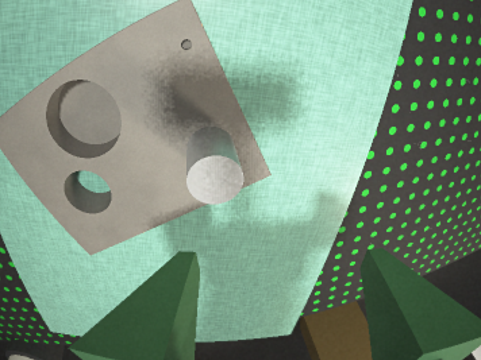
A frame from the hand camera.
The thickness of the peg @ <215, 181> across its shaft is 28 millimeters.
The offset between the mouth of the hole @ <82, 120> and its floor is 19 millimeters.
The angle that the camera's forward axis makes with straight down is 34 deg.
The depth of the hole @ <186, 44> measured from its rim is 4 millimeters.
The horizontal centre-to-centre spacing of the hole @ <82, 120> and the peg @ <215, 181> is 77 millimeters.
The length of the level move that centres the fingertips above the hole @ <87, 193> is 105 millimeters.
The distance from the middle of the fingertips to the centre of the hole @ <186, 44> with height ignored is 84 millimeters.
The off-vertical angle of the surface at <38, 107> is 89 deg.
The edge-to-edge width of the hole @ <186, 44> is 6 millimeters.
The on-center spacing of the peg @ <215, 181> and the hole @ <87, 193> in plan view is 86 millimeters.
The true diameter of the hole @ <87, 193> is 33 millimeters.
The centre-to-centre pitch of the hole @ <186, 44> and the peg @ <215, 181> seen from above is 61 millimeters.
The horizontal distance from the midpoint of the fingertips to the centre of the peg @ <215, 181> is 28 millimeters.
